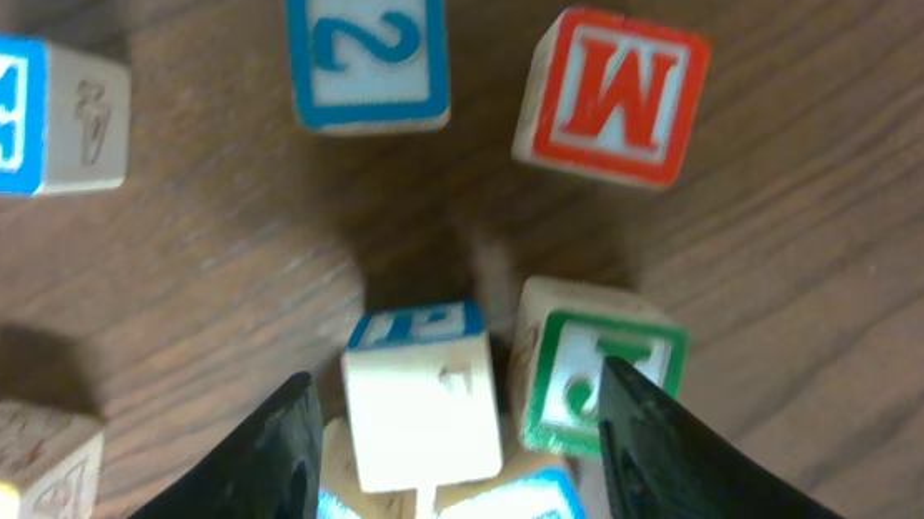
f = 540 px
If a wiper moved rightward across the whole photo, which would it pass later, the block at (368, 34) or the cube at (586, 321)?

The cube

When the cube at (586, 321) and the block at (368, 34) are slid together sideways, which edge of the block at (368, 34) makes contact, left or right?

Right

